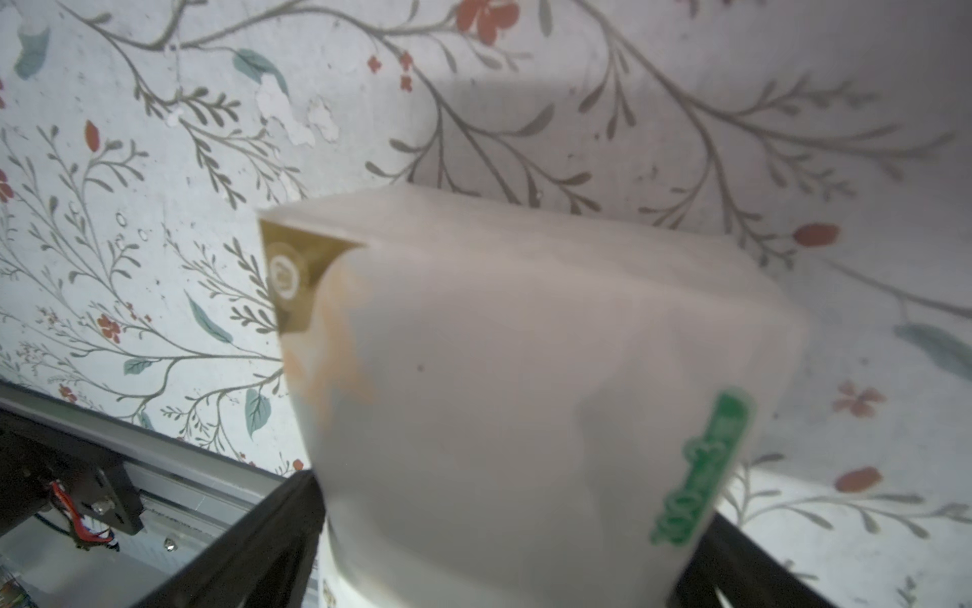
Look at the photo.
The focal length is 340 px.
Q1. For the green tag, what's the left/right correction for the gripper (cm)? Positive means left.
A1. -3.5

